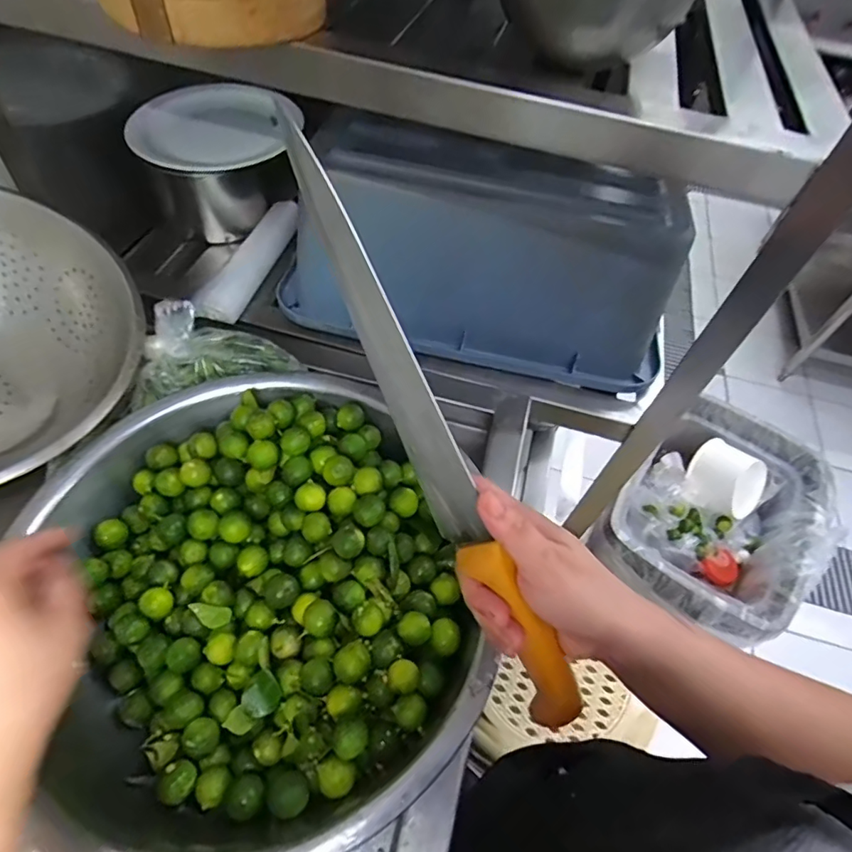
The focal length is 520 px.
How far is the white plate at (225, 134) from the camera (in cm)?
73.4
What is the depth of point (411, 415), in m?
0.279
